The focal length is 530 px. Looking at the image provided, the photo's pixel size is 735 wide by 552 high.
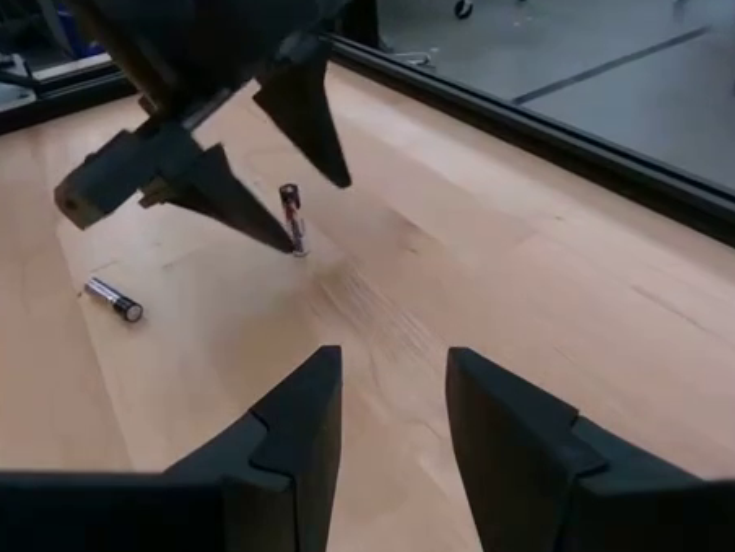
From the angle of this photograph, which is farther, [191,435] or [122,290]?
[122,290]

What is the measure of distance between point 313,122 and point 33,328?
0.186 meters

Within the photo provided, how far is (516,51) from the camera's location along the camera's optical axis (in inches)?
110.68

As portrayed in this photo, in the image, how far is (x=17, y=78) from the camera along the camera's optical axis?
0.498 meters

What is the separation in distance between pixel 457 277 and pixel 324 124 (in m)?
0.108

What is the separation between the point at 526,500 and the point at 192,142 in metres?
0.200

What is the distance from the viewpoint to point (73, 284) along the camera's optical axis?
30.0 cm

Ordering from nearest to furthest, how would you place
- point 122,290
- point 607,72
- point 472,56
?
point 122,290
point 607,72
point 472,56

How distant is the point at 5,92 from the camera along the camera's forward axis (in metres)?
0.495

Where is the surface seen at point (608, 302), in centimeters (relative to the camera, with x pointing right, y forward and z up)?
(11.5, 25.4, -1.2)

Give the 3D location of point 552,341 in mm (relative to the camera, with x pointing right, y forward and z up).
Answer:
(82, 239, -29)

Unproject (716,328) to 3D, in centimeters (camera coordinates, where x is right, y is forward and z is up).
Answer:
(15.4, 23.7, -2.3)

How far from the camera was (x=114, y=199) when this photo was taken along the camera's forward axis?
0.663ft

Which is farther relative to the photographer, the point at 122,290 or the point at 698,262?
the point at 122,290

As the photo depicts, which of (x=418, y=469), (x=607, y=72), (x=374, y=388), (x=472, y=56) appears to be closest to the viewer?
(x=418, y=469)

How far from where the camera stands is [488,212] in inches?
12.54

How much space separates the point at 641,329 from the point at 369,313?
4.87 inches

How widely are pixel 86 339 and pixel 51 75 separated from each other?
42.0 cm

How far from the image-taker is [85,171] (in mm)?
199

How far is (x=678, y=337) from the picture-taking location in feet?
0.770

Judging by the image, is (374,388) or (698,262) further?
(698,262)

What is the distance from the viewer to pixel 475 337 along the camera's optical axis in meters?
0.244

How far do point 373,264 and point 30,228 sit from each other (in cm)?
24.5
